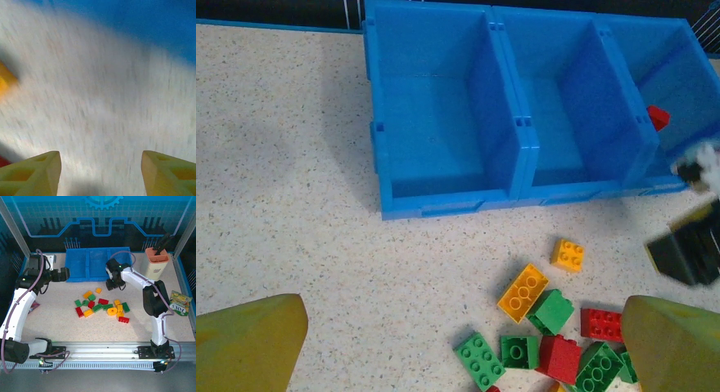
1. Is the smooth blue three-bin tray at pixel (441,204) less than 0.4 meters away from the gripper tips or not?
yes
